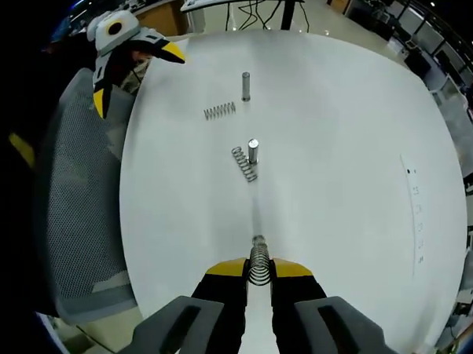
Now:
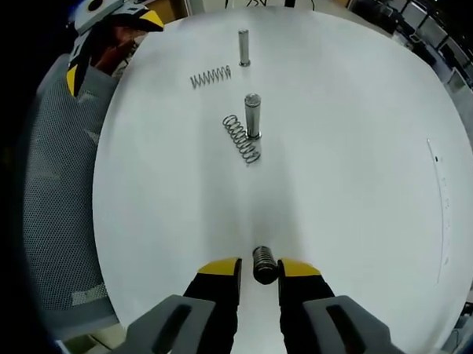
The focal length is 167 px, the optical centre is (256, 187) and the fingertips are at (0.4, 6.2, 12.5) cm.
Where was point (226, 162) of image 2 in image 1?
[231, 182]
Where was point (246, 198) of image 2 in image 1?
[247, 207]
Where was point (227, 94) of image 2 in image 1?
[232, 127]
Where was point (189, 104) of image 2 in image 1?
[201, 130]
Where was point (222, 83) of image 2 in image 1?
[228, 117]
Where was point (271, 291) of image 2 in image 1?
[264, 292]
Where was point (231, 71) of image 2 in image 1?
[235, 106]
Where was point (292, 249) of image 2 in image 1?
[281, 251]
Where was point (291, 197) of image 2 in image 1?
[278, 207]
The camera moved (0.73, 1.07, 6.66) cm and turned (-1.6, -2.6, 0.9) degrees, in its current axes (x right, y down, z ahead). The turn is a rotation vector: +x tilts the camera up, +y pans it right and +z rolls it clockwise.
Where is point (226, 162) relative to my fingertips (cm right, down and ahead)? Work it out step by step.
Match in image 1: (231, 182)
Lens distortion: small
Corrected for the turn = (231, 182) rotated by (1.6, 2.6, -0.9) degrees = (239, 178)
Parallax in y = 178 − 162 = 16 px
Pixels from centre = 178 − 187 = -9 px
Depth = (focal length × move down − pixels from centre × move ahead) ÷ parallax = (167 × 1.07 − (-9) × 6.66) ÷ 16 = (178.69 − (-59.94)) ÷ 16 = 238.63 ÷ 16 = 14.9 cm
Right of the camera = (x − centre x) × depth ÷ focal length = (226 − 256) × 14.9 ÷ 167 = -2.7 cm
Down from the camera = (y − centre y) × depth ÷ focal length = (162 − 187) × 14.9 ÷ 167 = -2.2 cm
From the fingertips = (right, down, depth) − fingertips = (-2.7, -2.2, 14.9) − (0.4, 6.2, 12.5) = (-3.1, -8.4, 2.4) cm
Would closing now pinch that exact spot? no
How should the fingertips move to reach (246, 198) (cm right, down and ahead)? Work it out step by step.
Match in image 1: (247, 207)
Lens distortion: small
Corrected for the turn = (247, 207) rotated by (1.6, 2.6, -0.9) degrees = (255, 202)
Parallax in x = 255 − 246 = 9 px, too small to triangulate
Estimated depth ≈ 15.3 cm
Right of the camera = (x − centre x) × depth ÷ focal length = (246 − 256) × 15.3 ÷ 167 = -0.9 cm
Down from the camera = (y − centre y) × depth ÷ focal length = (198 − 187) × 15.3 ÷ 167 = 1.0 cm
From the fingertips = (right, down, depth) − fingertips = (-0.9, 1.0, 15.3) − (0.4, 6.2, 12.5) = (-1.3, -5.2, 2.8) cm
Would closing now pinch that exact spot? no
